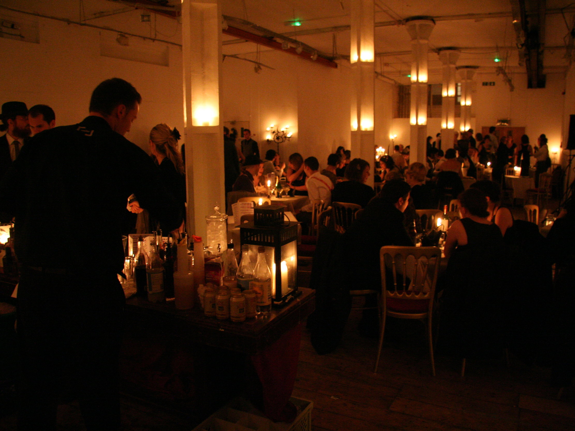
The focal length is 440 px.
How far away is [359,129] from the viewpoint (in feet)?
23.3

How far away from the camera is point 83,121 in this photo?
74.1 inches

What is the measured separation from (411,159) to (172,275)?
8612 millimetres

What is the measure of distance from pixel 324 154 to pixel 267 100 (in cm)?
270

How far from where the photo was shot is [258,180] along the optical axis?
609 cm

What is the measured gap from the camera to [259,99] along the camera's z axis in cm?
1256

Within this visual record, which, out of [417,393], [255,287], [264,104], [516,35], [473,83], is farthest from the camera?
[473,83]

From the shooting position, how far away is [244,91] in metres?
12.6

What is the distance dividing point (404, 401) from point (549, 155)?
1757 cm

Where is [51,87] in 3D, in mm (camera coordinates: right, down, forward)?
(-3770, -2043, 7075)

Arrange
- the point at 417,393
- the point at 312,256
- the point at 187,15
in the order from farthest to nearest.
the point at 312,256
the point at 187,15
the point at 417,393

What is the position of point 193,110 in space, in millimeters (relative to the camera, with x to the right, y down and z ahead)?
(-769, -862, 3596)

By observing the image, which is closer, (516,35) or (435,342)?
(435,342)

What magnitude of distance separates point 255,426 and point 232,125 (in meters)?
11.5

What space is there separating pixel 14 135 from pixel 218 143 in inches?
75.7

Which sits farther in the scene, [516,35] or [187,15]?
[516,35]

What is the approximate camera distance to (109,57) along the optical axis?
7.89 m

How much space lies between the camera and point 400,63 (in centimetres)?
1563

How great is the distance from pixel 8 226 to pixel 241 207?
167 centimetres

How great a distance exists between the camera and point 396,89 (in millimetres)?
21153

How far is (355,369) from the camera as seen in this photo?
3.17 m

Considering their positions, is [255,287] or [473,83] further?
[473,83]

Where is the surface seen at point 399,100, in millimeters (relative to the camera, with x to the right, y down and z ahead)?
(5467, -5608, 21338)
